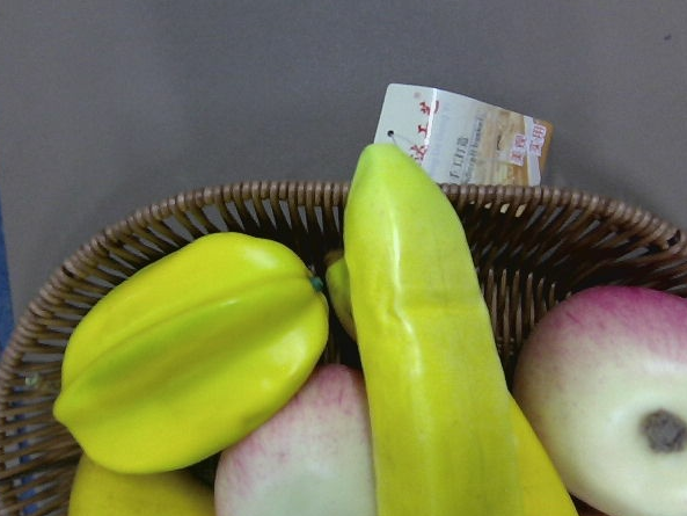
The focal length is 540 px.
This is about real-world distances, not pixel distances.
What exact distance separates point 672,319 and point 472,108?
0.11 meters

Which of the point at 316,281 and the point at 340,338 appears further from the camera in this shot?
the point at 340,338

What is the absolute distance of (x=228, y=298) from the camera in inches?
6.64

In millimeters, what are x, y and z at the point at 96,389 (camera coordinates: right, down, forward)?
(-80, 43, 175)

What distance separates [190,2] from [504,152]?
14.5cm

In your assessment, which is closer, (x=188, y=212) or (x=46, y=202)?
(x=188, y=212)

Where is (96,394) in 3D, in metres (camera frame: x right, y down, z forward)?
(-0.081, 0.045, 0.175)

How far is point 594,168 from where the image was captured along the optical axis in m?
0.23

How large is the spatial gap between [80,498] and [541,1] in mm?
266

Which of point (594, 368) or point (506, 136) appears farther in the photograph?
point (506, 136)

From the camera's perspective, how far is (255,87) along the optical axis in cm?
22.6

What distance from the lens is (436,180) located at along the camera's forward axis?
222 millimetres

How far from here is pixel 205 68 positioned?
225 mm

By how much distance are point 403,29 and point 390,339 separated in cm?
14.4

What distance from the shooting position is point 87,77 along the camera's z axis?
0.23 metres

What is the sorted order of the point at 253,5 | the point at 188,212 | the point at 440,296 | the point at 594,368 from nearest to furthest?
the point at 440,296 → the point at 594,368 → the point at 188,212 → the point at 253,5

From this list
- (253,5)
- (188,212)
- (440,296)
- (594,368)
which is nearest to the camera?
(440,296)

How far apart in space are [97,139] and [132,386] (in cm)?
11.4

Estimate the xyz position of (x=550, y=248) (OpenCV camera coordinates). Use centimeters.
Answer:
(8.2, -0.4, 21.3)

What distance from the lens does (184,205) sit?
0.19 m

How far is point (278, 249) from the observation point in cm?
18.9

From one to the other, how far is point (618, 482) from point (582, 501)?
0.068ft

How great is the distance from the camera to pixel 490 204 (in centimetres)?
19.0
